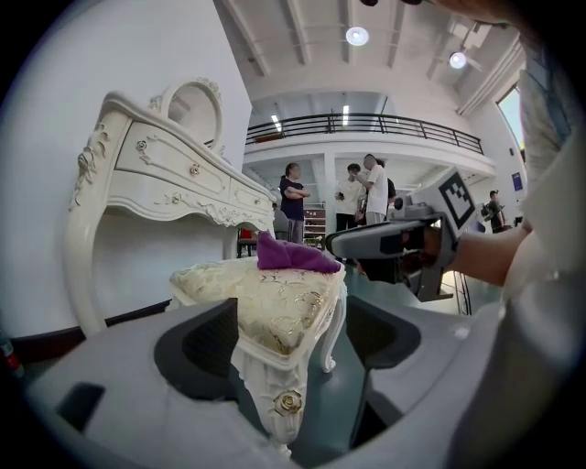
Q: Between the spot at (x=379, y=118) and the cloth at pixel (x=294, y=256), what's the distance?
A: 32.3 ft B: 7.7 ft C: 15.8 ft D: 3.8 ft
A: C
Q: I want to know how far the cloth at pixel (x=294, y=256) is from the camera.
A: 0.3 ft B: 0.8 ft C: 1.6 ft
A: B
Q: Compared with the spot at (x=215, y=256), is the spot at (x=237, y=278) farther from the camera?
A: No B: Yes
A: A
